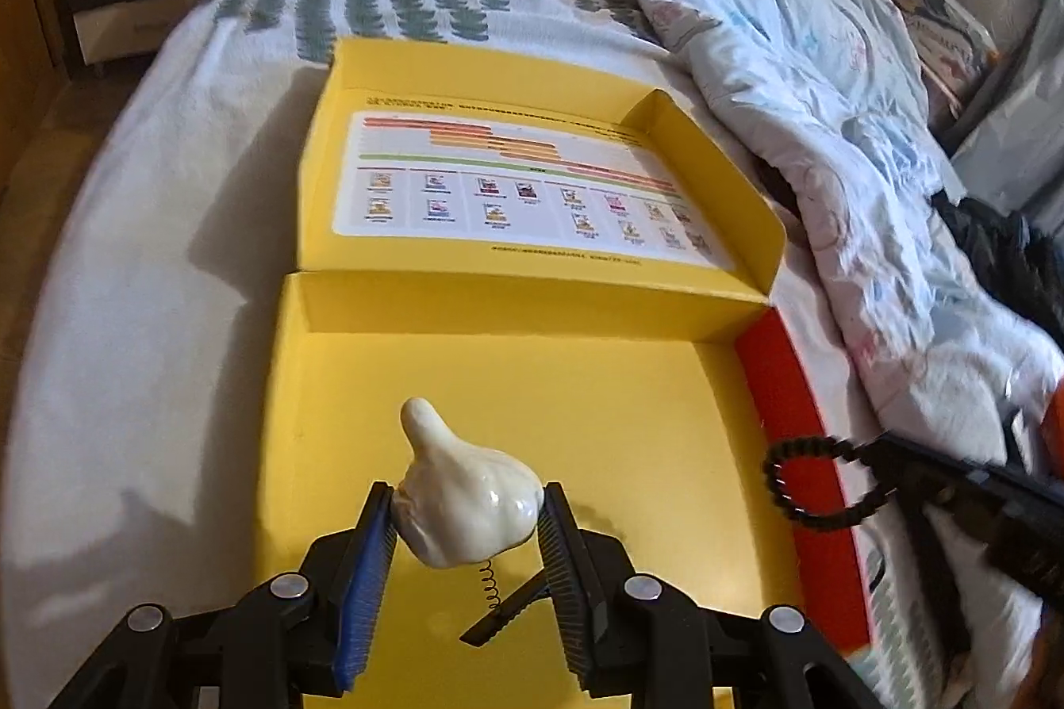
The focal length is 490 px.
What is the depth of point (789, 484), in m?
0.282
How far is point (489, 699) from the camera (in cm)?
20.4
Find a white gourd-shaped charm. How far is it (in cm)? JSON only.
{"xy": [466, 502], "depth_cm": 10.3}
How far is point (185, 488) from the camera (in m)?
0.225
